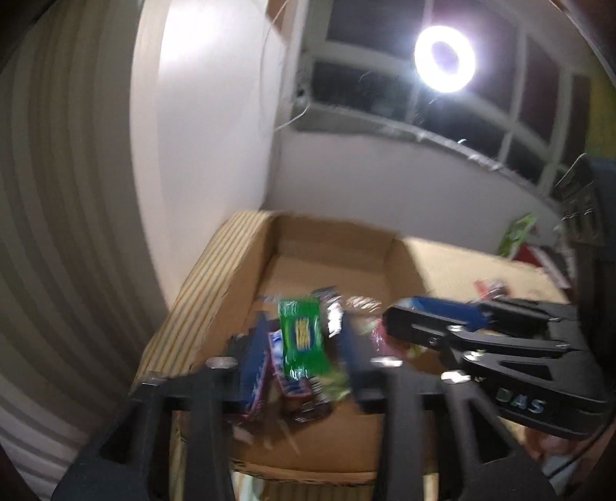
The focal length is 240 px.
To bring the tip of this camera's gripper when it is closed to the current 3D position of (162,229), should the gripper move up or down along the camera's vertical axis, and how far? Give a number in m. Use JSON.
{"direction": "up", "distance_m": 0.059}

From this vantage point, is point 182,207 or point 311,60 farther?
point 311,60

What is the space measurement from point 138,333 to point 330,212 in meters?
0.71

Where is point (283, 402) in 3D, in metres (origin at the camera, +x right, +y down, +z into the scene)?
(-0.015, 0.105, 0.149)

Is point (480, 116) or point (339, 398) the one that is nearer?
point (339, 398)

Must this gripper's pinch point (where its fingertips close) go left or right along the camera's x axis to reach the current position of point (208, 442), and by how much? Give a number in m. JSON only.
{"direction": "left", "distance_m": 0.024}

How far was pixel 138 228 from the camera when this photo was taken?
14.7 centimetres

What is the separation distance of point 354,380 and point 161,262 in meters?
0.18

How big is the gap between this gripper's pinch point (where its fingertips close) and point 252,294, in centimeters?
10.7

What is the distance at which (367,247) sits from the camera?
284mm

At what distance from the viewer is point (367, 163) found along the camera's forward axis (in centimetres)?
71.2

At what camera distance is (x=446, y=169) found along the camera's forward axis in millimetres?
690

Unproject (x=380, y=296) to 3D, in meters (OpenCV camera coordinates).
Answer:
(0.089, 0.045, 0.263)

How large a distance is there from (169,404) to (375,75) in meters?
1.59

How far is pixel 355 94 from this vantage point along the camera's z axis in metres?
1.16

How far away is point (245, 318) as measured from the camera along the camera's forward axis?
0.21 meters

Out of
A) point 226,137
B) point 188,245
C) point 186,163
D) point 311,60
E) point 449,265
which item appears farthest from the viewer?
point 311,60

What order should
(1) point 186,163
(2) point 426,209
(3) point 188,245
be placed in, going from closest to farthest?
(1) point 186,163 < (3) point 188,245 < (2) point 426,209

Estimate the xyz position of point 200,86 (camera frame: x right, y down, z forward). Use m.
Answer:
(-0.106, -0.176, 0.182)

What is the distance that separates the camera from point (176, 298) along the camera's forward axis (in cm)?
22.2

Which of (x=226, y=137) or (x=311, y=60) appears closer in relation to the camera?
(x=226, y=137)

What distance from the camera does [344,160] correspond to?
710 mm

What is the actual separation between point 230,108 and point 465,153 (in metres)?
0.79

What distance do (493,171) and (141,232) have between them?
105.0 centimetres

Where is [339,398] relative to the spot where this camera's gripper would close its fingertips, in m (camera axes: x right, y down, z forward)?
(0.028, 0.073, 0.027)

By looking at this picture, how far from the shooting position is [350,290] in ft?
0.87

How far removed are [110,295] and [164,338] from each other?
0.10m
